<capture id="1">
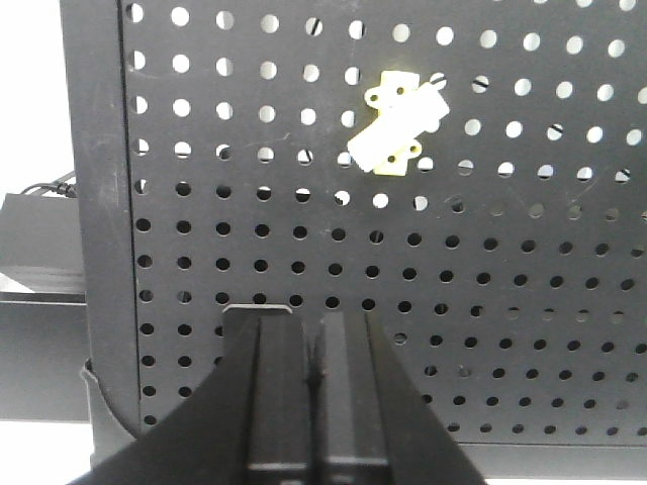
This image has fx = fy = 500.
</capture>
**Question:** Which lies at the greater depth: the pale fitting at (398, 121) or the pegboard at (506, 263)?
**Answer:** The pegboard.

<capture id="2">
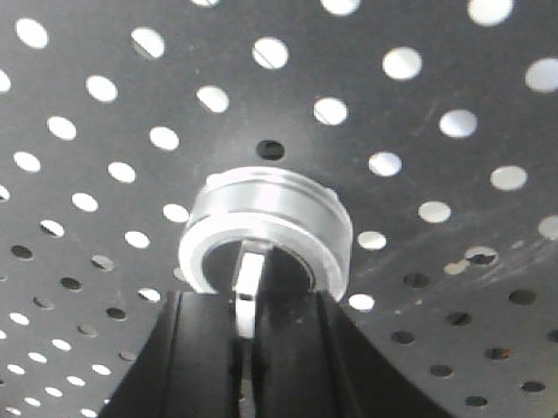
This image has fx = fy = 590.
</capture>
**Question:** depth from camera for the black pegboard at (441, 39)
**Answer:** 11 cm.

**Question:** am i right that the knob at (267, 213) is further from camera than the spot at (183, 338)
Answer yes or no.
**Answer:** Yes.

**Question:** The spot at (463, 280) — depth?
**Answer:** 15 cm.

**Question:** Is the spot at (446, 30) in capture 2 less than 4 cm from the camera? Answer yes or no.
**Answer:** No.

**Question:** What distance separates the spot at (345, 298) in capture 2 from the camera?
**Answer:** 16 cm.

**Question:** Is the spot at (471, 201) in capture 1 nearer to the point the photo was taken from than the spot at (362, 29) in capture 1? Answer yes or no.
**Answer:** No.

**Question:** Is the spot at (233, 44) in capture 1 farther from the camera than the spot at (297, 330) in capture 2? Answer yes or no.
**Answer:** Yes.

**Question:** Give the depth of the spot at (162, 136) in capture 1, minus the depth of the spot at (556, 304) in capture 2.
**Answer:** 4 cm.

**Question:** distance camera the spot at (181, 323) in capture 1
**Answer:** 21 cm.

